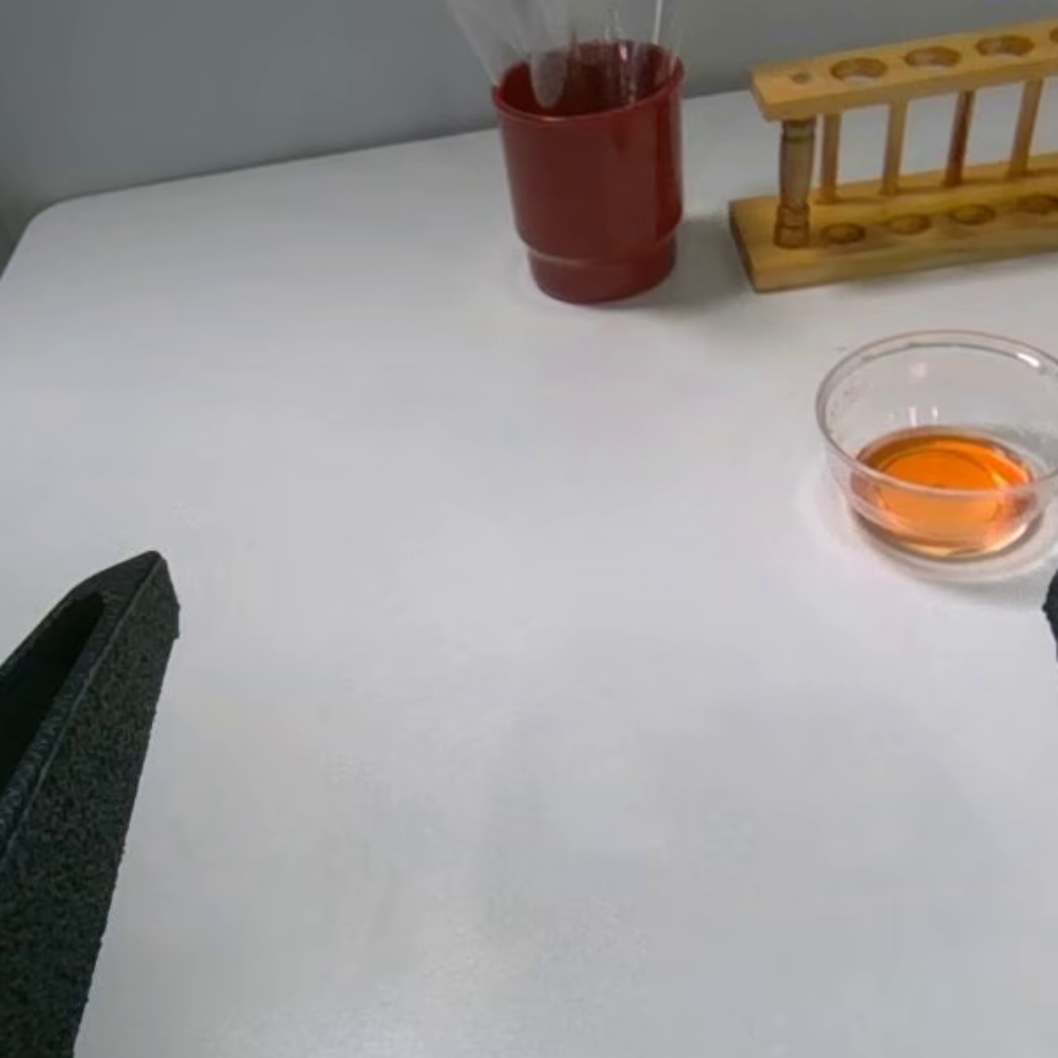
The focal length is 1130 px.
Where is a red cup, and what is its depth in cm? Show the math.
Pixel: (595, 151)
Edges: (508, 173), (681, 173)
Apparent span = 681 - 508 = 173 px
Physical span: about 7.5 cm
Depth = focal length * physical span / apparent span = 1130 * 7.5 / 173 = 49.0 cm
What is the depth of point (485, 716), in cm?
35.8
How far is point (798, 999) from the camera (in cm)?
28.3
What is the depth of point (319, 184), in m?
0.620
